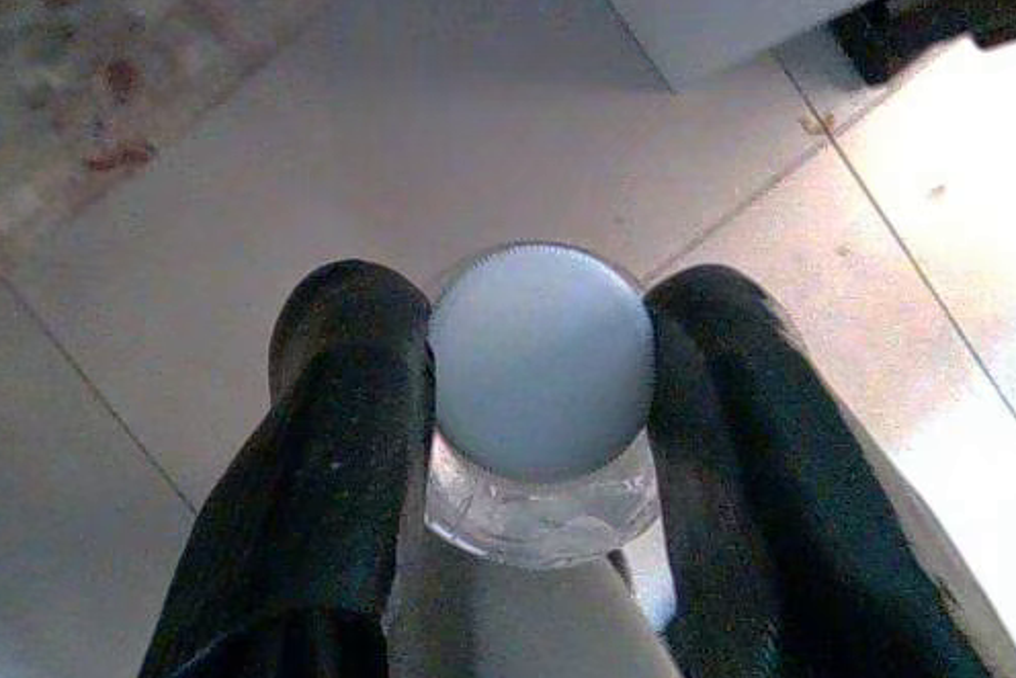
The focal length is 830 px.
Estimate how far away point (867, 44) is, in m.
0.630
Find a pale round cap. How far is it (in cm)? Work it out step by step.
Pixel: (539, 361)
Opposite edges: (541, 244), (541, 480)
Size in pixels = 480 − 244 = 236 px
True size ≈ 2.8 cm
Depth = focal length × true size / size in pixels = 830 × 2.8 / 236 = 9.8 cm
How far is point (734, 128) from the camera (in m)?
0.653
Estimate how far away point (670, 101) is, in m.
0.646
